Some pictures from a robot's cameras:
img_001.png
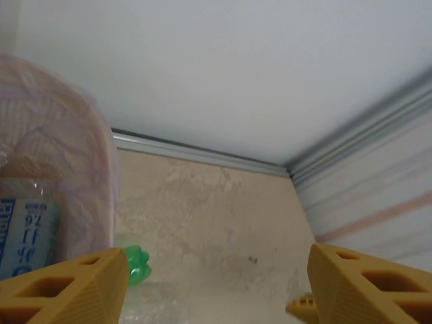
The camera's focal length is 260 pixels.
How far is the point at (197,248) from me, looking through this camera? roughly 579 mm
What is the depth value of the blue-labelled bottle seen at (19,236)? roughly 222 mm
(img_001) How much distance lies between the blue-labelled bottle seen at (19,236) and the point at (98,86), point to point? roughly 412 mm
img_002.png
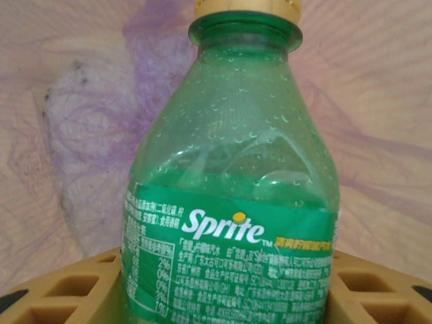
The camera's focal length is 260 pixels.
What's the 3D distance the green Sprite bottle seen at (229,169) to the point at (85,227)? roughly 208 mm
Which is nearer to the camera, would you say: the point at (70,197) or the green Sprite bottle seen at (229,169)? the green Sprite bottle seen at (229,169)
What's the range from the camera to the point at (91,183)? roughly 219 mm
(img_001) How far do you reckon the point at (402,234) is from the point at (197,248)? roughly 604 mm
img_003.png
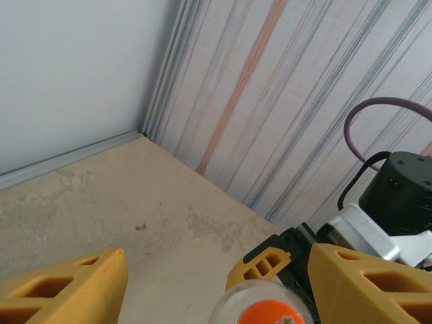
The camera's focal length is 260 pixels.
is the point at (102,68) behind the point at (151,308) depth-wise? yes
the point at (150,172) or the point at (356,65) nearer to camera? the point at (356,65)
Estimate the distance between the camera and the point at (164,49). roughly 901 mm
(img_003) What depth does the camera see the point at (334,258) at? roughly 78 mm
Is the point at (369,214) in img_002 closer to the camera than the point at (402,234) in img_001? yes
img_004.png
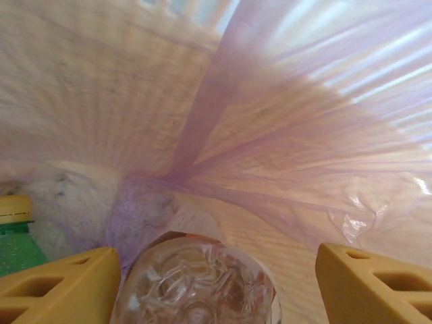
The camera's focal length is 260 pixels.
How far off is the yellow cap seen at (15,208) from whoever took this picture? roughly 164 mm
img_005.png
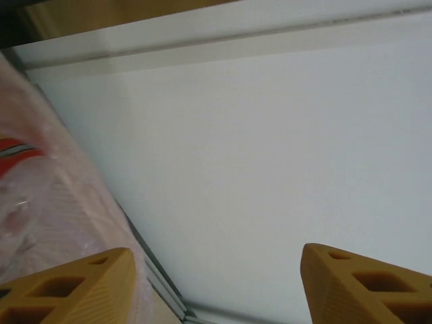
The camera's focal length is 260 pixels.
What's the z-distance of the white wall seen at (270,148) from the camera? roughly 418 mm
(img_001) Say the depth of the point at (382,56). roughly 661 mm
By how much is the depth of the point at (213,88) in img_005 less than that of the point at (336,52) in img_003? 300 mm
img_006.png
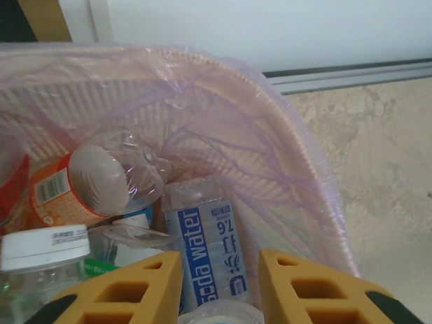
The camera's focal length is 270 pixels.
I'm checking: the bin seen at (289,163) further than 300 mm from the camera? no
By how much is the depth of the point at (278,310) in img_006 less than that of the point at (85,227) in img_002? 163 mm
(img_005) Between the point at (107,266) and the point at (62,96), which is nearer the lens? the point at (107,266)
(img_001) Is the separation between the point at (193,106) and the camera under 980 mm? yes
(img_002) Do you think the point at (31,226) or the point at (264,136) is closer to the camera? the point at (264,136)
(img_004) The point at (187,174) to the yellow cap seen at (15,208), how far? roughly 111 mm
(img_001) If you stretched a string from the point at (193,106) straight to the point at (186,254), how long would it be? roughly 357 mm
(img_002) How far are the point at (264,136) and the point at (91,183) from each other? roughly 196 mm
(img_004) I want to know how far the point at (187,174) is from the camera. roughly 173 mm
